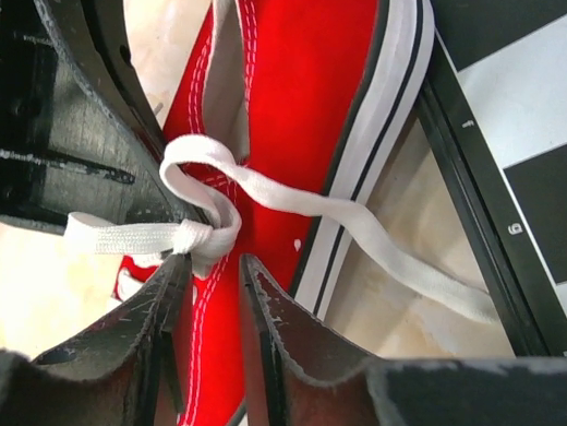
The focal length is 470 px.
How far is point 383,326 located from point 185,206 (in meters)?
0.09

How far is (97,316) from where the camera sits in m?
0.27

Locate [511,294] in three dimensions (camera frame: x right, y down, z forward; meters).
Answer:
(0.063, 0.023, 0.141)

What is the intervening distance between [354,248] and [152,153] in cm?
8.9

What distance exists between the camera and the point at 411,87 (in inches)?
6.24

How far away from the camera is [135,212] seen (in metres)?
0.15

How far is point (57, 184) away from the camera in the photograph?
15.7 centimetres

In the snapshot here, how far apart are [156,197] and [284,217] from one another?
4.2 cm

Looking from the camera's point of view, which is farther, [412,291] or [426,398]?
[412,291]

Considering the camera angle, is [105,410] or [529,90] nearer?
[105,410]

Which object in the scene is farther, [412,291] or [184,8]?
[184,8]

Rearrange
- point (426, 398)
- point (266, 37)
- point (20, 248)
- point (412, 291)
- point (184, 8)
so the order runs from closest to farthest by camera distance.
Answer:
point (426, 398) < point (266, 37) < point (412, 291) < point (184, 8) < point (20, 248)

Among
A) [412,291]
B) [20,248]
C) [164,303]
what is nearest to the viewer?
[164,303]

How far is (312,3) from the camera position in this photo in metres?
0.14

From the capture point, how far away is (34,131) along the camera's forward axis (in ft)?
0.50

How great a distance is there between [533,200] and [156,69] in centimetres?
22.1

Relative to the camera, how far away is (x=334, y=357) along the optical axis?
0.244 feet

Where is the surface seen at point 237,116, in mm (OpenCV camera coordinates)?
(-18, -36, 176)

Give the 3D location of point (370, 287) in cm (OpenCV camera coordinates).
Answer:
(3.2, 2.8, 18.6)

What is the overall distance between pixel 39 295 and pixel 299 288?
23.5cm

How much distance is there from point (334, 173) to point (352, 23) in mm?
46

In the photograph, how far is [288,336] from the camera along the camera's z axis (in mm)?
85

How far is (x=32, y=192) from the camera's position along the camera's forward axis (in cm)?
16.1
